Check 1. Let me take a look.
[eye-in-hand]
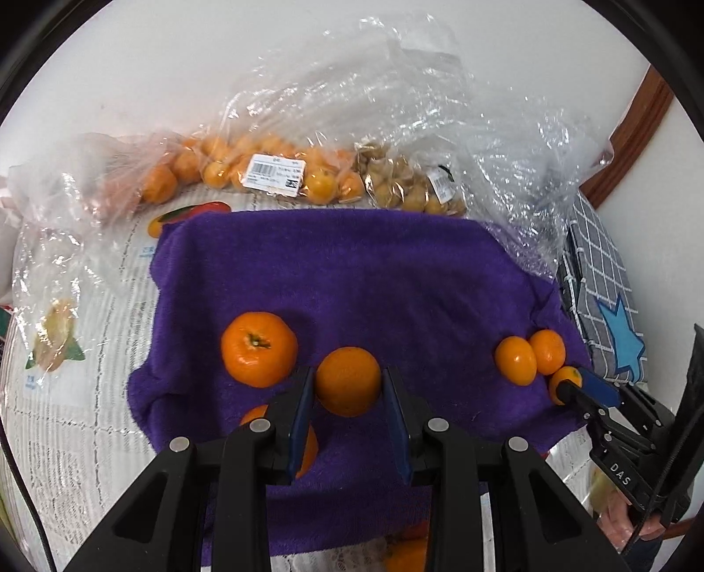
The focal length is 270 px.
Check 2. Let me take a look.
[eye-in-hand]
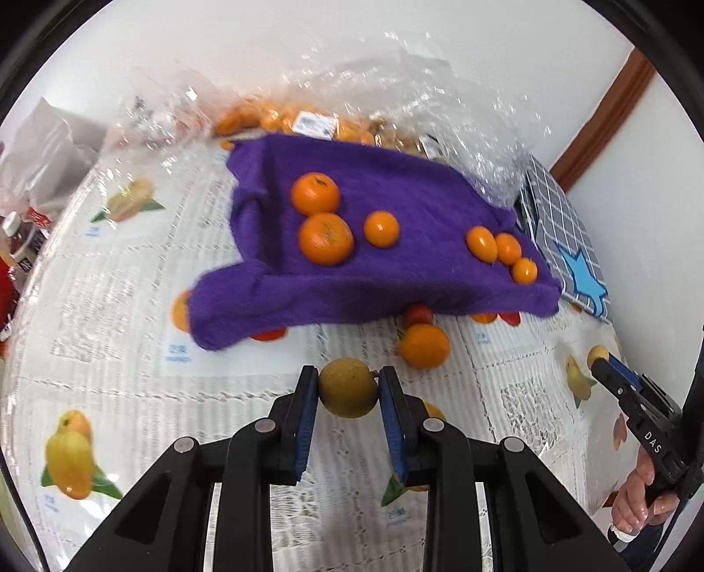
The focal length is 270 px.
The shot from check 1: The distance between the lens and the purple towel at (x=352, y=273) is 0.208 m.
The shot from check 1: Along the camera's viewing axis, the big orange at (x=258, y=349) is 0.128 m out.
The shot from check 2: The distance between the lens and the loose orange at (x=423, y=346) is 0.175 m.
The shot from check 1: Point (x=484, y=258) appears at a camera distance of 0.242 m.
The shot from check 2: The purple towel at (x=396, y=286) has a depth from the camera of 0.179 m.
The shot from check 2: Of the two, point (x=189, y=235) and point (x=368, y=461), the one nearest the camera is point (x=368, y=461).
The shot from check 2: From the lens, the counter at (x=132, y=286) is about 0.157 m away.
